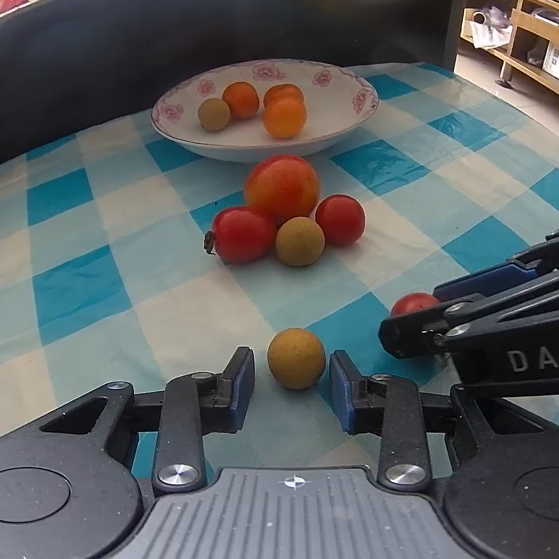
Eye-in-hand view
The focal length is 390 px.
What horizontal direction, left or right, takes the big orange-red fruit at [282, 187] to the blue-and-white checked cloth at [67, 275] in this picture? left
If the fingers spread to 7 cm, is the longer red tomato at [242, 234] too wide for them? no
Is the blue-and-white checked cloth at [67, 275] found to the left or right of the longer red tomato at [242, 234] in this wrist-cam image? left
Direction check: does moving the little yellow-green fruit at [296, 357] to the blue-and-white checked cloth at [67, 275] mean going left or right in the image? left
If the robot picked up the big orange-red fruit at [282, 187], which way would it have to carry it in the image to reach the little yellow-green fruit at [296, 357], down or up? down
